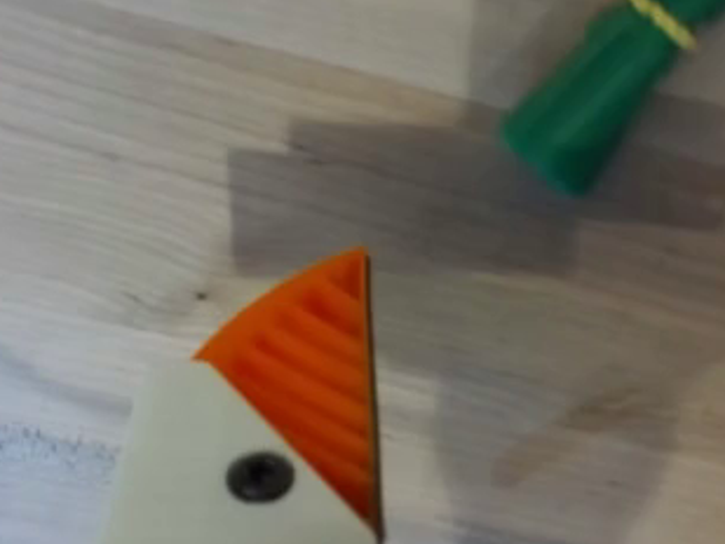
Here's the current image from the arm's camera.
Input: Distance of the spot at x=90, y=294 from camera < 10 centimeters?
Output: No
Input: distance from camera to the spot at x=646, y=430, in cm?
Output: Its depth is about 25.0 centimeters.
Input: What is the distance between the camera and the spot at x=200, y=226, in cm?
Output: Around 23.0 centimeters.
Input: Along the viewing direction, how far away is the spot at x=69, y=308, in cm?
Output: About 24.0 centimeters.
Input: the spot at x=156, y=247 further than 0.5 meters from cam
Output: No
